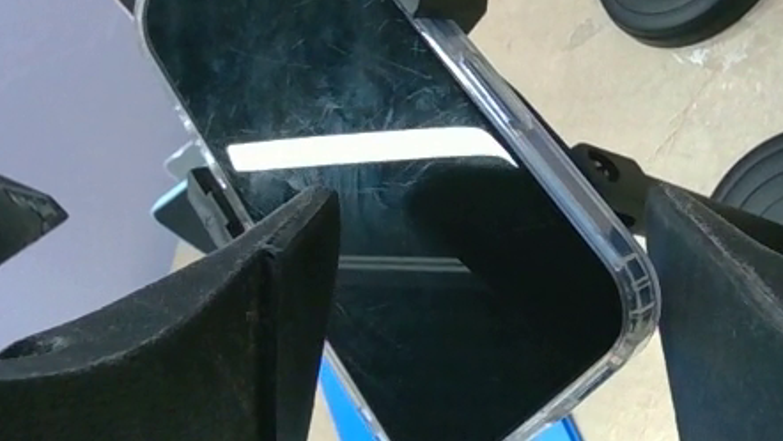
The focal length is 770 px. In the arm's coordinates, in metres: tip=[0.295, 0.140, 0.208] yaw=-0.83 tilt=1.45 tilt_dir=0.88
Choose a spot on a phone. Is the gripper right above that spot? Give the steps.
Phone: pixel (342, 98)
Going straight down, the gripper lands at: (491, 199)
Error right in the picture: about -0.022 m
Error up in the picture: about 0.022 m
Picture right, in the arm's axes = (cos(yaw), sin(yaw)) = (cos(-0.83), sin(-0.83)) = (0.675, -0.738)
Picture up, in the arm's axes = (-sin(yaw), cos(yaw)) = (0.738, 0.675)
Move = error right * picture right + error up * picture up = -0.022 * (0.675, -0.738) + 0.022 * (0.738, 0.675) = (0.001, 0.031) m
New position = tip + move = (0.295, 0.140) + (0.001, 0.031) = (0.296, 0.171) m
Distance to move = sqrt(0.001^2 + 0.031^2) = 0.031 m
Lined up (within 0.02 m)? 0.031 >= 0.02, so no
